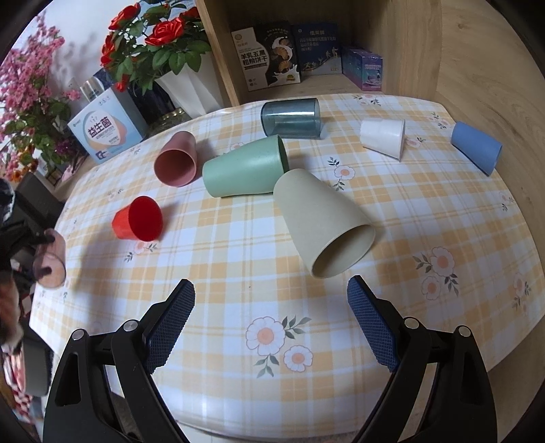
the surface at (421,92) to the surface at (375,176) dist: 388 mm.
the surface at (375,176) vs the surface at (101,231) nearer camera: The surface at (375,176).
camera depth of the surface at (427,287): 169 mm.
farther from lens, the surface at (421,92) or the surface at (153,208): The surface at (421,92).
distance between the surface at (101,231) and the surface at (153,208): 176 mm.
